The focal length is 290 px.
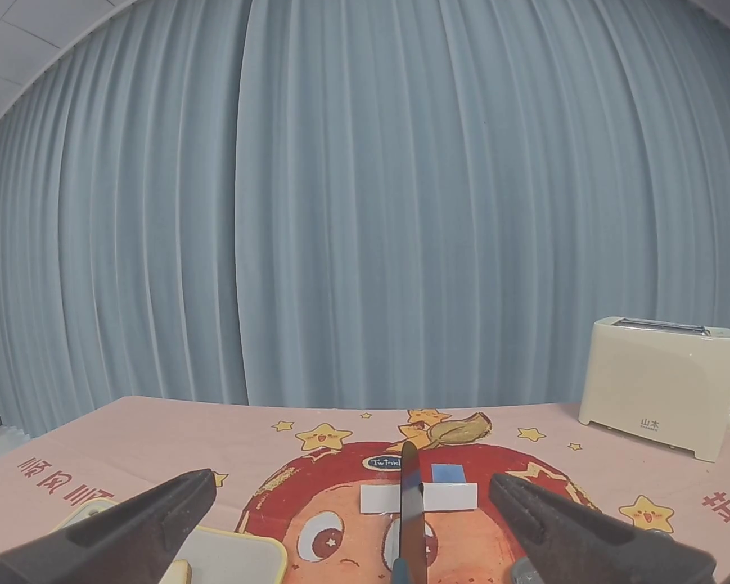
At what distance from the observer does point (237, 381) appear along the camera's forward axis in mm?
1022

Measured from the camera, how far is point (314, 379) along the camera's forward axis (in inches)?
39.60

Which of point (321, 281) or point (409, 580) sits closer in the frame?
point (409, 580)

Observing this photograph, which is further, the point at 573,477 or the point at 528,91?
the point at 528,91

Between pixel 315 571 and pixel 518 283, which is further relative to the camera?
pixel 518 283

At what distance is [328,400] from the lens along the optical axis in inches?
40.42

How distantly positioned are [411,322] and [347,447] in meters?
0.62

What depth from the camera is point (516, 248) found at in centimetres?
91.8

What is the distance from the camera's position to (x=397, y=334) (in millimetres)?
960

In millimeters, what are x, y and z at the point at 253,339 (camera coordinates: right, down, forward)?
(-399, 164, 991)

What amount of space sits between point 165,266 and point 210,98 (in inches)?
28.21

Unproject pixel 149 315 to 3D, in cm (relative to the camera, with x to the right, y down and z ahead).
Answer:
(-91.3, 7.5, 106.3)

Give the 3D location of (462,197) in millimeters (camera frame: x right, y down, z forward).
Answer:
(314, -313, 924)

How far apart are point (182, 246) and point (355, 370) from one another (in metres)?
0.82

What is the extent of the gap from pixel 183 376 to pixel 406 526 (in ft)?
4.05

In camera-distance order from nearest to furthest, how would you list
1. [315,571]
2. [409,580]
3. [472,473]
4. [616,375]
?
[409,580] → [315,571] → [472,473] → [616,375]

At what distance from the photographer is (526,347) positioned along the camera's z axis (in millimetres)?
907

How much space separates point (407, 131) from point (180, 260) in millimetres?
953

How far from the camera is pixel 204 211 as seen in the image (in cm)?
101.0

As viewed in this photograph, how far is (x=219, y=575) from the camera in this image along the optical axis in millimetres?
148

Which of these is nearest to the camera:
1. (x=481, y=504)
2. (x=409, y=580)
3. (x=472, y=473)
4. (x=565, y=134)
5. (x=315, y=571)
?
(x=409, y=580)

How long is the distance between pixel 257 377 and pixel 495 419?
0.84 meters

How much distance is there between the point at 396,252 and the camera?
3.145 ft
